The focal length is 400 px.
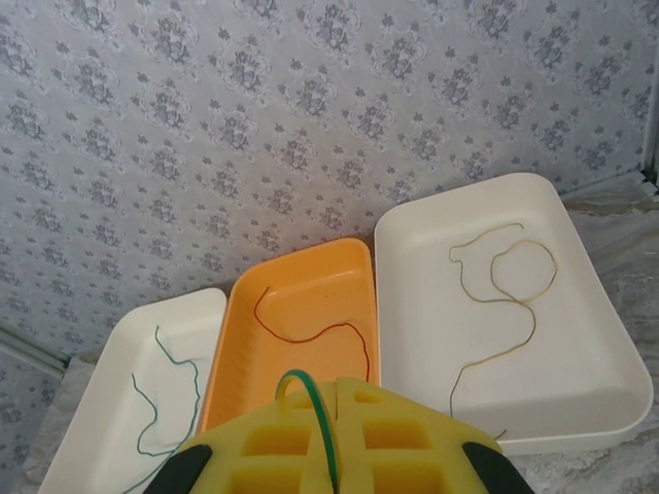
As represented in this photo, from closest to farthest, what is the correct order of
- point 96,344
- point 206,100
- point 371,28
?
1. point 371,28
2. point 206,100
3. point 96,344

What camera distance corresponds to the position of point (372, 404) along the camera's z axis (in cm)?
7.7

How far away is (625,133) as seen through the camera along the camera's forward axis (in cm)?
56.8

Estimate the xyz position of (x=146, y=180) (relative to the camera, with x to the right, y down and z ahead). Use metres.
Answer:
(-0.269, -0.098, 0.584)

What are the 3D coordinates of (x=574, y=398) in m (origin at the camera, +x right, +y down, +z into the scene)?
(0.264, 0.165, 0.432)

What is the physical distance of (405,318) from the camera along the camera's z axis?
58.1 centimetres

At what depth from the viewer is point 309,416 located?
0.074 meters

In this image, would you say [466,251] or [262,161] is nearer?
[262,161]

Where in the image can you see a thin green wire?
[299, 373]

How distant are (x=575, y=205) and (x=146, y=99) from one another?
0.619m

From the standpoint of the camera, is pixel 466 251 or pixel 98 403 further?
pixel 98 403

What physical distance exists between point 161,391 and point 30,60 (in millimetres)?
523

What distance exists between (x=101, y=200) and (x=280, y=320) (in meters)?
0.335

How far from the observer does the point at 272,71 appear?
0.484 meters

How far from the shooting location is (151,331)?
0.774 metres

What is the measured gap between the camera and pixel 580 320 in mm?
482

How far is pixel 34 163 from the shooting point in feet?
1.821

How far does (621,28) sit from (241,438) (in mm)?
610
